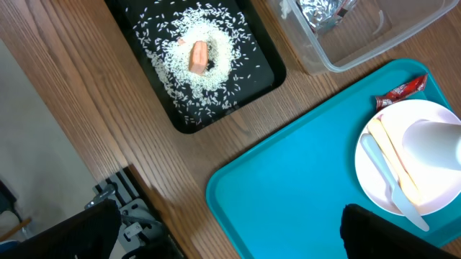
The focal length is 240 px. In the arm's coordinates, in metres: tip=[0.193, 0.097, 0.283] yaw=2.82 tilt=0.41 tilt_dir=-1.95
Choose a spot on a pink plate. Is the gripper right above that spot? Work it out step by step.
Pink plate: pixel (437, 180)
Going straight down, the gripper lands at: (225, 143)
Gap right in the picture: about 0.346 m
Gap up in the picture: about -0.058 m
Picture right, in the arm's axes = (cos(yaw), sin(yaw)) = (cos(2.82), sin(2.82)) = (-0.949, 0.316)
Picture up, in the arm's axes = (-sin(yaw), cos(yaw)) = (-0.316, -0.949)
Move = gap right * picture right + gap up * picture up = 0.346 * (-0.949, 0.316) + (-0.058) * (-0.316, -0.949) = (-0.310, 0.164) m
Target = tip + move = (0.193, 0.097) + (-0.310, 0.164) = (-0.117, 0.261) m
Distance to move = sqrt((-0.310)^2 + 0.164^2) = 0.351 m
Lined up (within 0.02 m)? 0.351 >= 0.02, so no
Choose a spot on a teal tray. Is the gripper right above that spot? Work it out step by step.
Teal tray: pixel (281, 193)
Going straight down, the gripper lands at: (225, 143)
Gap right in the picture: about 0.093 m
Gap up in the picture: about -0.083 m
Picture right, in the arm's axes = (cos(yaw), sin(yaw)) = (cos(2.82), sin(2.82)) = (-0.949, 0.316)
Picture up, in the arm's axes = (-sin(yaw), cos(yaw)) = (-0.316, -0.949)
Move = gap right * picture right + gap up * picture up = 0.093 * (-0.949, 0.316) + (-0.083) * (-0.316, -0.949) = (-0.062, 0.108) m
Target = tip + move = (0.193, 0.097) + (-0.062, 0.108) = (0.131, 0.205) m
Distance to move = sqrt((-0.062)^2 + 0.108^2) = 0.125 m
Lined up (within 0.02 m)? 0.125 >= 0.02, so no
